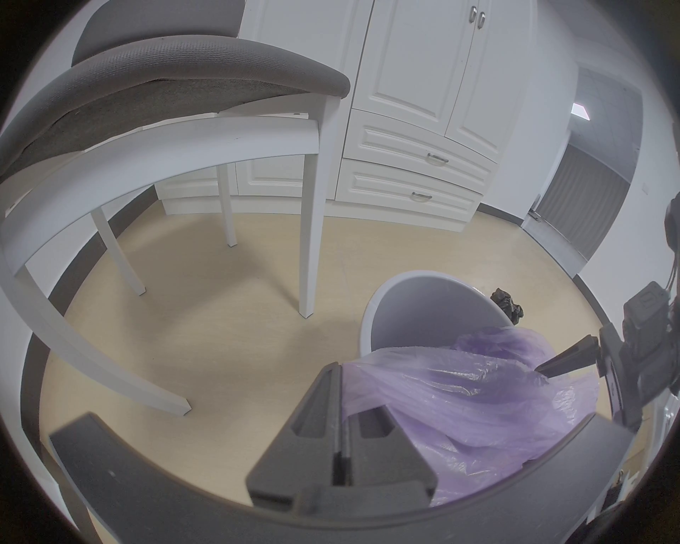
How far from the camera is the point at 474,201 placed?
2.669 ft

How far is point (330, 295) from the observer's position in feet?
1.602

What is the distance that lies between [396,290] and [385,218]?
28.29 inches

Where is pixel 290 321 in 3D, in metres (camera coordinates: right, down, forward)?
(-0.113, 0.113, 0.411)

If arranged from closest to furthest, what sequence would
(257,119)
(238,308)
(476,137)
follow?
1. (257,119)
2. (238,308)
3. (476,137)

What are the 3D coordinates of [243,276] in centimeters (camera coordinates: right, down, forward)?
(-27.1, 1.0, 48.2)

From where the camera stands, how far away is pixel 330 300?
0.477 m

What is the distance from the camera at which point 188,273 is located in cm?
44.9

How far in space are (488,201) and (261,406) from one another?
2.216 m

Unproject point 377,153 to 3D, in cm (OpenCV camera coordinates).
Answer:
(14.5, -45.5, 61.8)

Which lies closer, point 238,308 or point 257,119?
point 257,119

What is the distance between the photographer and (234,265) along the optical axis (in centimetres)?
50.3

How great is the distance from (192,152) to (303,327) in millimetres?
378

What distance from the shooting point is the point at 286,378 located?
12.50 inches

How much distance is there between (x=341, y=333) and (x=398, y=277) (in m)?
0.245

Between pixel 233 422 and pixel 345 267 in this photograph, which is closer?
pixel 233 422

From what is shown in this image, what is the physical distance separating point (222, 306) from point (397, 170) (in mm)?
776

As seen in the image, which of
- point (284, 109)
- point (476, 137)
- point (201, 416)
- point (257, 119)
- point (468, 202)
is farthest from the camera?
point (468, 202)

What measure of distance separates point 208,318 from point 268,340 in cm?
16.0

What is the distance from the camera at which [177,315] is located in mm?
352

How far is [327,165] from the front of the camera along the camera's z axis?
0.209 m

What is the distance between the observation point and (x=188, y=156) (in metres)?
0.092
